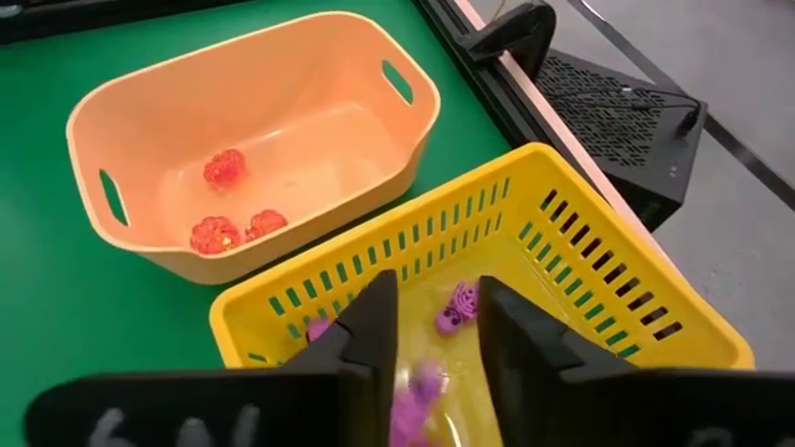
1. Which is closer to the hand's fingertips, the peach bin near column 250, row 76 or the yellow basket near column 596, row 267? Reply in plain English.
The yellow basket.
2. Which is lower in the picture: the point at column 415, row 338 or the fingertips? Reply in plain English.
In the picture, the point at column 415, row 338 appears lower than the fingertips.
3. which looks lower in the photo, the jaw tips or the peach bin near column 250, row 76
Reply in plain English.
In the photo, the jaw tips appear lower than the peach bin near column 250, row 76.
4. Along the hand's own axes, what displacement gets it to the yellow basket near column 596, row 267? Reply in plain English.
It's 0.076 m to the right, 0.024 m down and 0.063 m forward in the gripper's frame.
